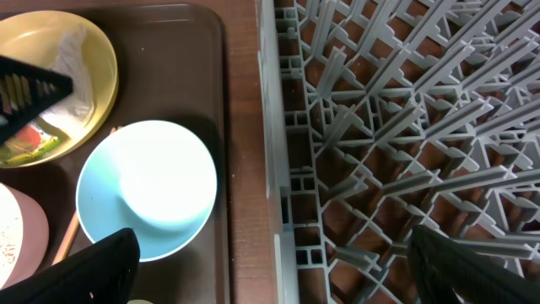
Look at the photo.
**Question:** Tapping the rectangular tray located at (164, 36) on its right edge sends it which way, away from the centre or toward the centre of the image?
A. away from the centre
B. toward the centre
**Answer:** A

**Question:** Suppose someone pokes the smooth round yellow plate located at (32, 30) so it slides right in the picture; does it go away from the centre or toward the centre of the frame?
A. away from the centre
B. toward the centre
**Answer:** B

